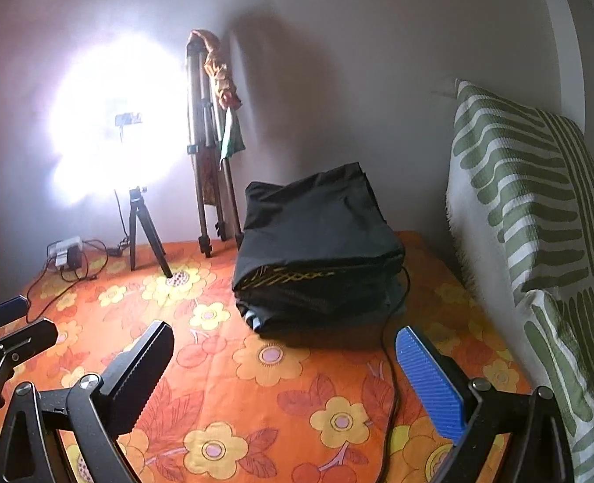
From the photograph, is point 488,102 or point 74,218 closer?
point 488,102

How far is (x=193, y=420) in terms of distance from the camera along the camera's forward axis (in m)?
0.253

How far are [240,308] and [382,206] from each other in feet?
1.434

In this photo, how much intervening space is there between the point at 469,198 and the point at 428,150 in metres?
0.168

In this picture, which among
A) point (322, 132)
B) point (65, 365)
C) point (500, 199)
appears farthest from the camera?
point (322, 132)

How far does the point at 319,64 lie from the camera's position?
50.2 centimetres

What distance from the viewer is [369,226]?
1.332ft

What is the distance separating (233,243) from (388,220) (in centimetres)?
39.9

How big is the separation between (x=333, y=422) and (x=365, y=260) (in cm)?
20.8

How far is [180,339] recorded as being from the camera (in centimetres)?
37.7

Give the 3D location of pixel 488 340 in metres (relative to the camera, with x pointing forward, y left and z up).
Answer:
(0.337, -0.313, -0.156)

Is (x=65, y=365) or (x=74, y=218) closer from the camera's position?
(x=65, y=365)

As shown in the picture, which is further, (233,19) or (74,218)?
(74,218)

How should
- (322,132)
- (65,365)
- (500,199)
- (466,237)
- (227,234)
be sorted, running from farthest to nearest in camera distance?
(227,234) → (322,132) → (466,237) → (500,199) → (65,365)

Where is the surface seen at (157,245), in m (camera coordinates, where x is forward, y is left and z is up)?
(0.516, 0.293, -0.008)

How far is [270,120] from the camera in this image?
56.2cm

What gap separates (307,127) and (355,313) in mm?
411

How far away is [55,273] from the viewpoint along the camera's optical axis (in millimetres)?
562

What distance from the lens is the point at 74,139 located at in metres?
0.516

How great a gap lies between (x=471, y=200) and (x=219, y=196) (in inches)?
22.54

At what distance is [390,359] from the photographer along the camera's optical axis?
0.334 meters

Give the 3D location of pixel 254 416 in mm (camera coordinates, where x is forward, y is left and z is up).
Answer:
(265, 48, -204)

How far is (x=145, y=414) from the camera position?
0.249 m
